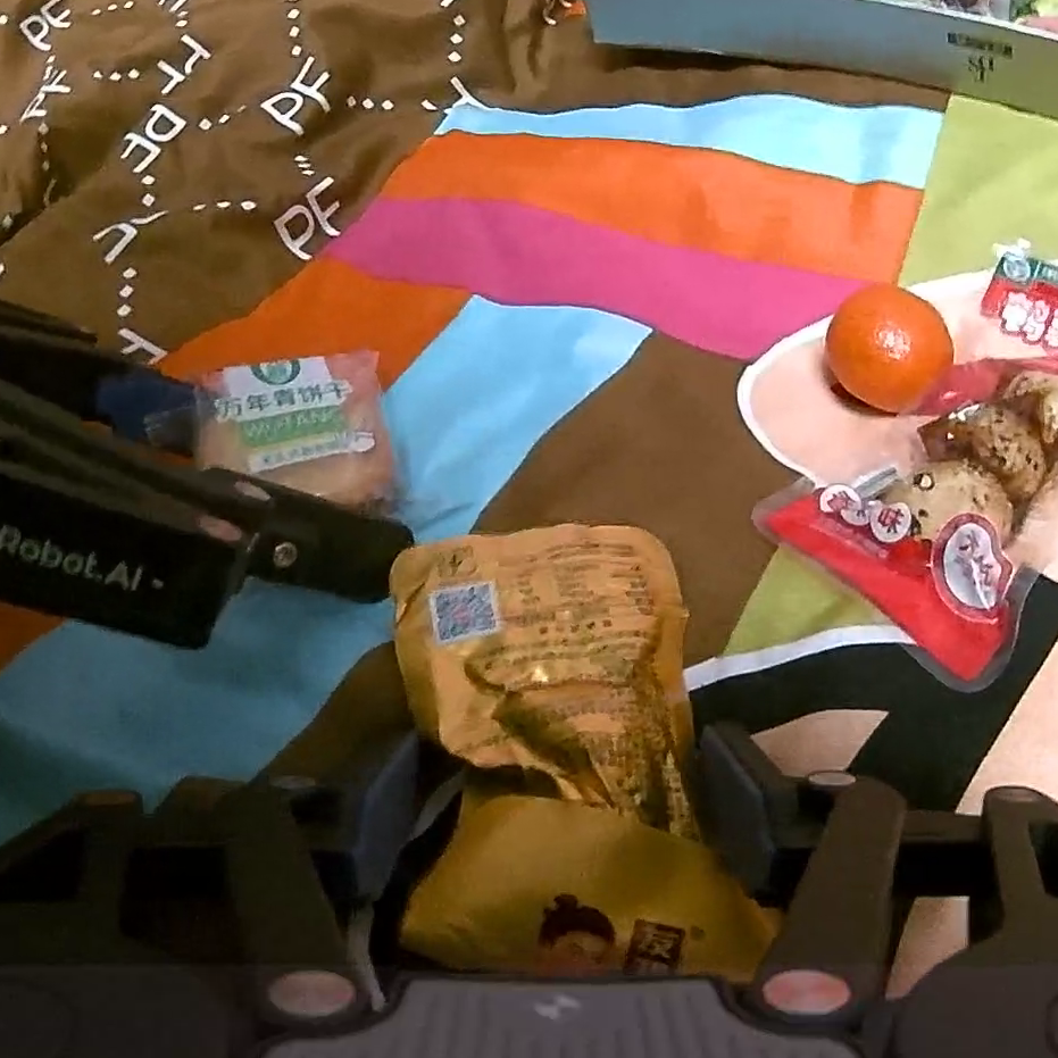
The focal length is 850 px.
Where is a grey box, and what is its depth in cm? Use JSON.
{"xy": [625, 14], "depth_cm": 29.4}
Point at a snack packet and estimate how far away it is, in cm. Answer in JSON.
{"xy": [923, 532], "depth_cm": 17.2}
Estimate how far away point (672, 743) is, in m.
0.134
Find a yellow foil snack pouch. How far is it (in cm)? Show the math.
Pixel: (538, 646)
Edge pixels: (407, 689), (683, 679)
Size in the image = sqrt((683 - 407)^2 + (689 - 679)^2) = 276 px
Physical size ≈ 4.7 cm
Distance = focal length * physical size / size in the image = 850 * 4.7 / 276 = 14.5 cm
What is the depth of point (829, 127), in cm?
25.9
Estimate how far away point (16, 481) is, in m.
0.097
